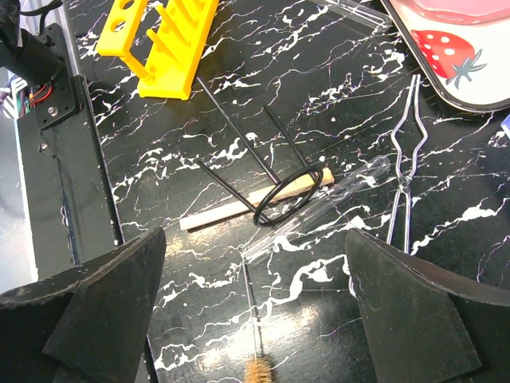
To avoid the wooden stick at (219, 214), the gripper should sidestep right.
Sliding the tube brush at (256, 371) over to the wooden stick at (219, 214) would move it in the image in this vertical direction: up.
